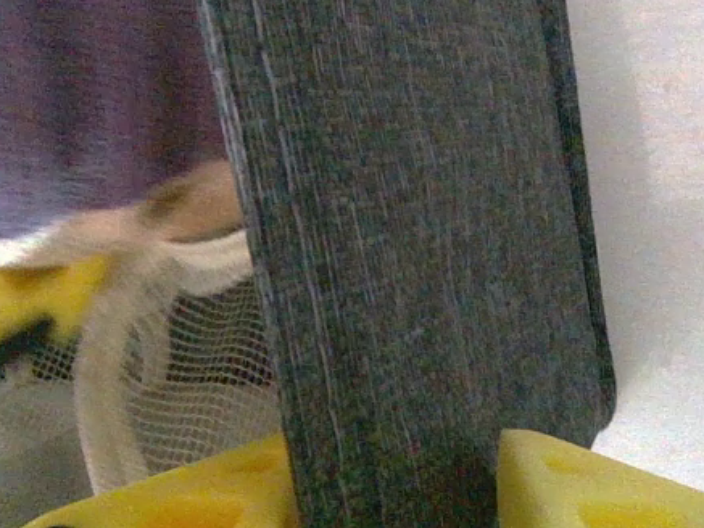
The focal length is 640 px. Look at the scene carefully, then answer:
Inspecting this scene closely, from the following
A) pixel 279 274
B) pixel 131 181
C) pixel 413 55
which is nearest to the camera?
pixel 279 274

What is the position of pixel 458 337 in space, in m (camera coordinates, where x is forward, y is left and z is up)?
(0.091, -0.015, -0.010)

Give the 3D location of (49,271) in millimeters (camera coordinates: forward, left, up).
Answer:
(134, 62, -1)

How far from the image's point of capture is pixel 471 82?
0.100m

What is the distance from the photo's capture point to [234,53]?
0.060 meters

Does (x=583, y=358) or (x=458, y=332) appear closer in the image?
(x=458, y=332)

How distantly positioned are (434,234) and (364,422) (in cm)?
2.9

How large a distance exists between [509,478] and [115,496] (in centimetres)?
4.8

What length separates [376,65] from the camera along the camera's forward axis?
0.078 metres

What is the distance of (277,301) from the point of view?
6.3 centimetres

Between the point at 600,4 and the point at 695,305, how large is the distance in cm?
6.9

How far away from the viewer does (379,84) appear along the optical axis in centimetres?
7.9

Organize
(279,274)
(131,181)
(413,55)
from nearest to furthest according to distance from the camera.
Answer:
(279,274) < (413,55) < (131,181)

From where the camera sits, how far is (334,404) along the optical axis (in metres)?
0.068

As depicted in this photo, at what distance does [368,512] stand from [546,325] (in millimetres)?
62

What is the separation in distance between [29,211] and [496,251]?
3.16 inches

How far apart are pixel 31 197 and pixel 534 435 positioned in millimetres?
91

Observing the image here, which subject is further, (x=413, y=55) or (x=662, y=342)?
(x=662, y=342)

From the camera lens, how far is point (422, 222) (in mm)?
85

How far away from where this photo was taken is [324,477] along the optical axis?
2.61 inches

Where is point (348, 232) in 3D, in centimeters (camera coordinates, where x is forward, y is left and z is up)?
(7.2, 0.0, 0.4)

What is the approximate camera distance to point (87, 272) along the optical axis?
0.447 feet
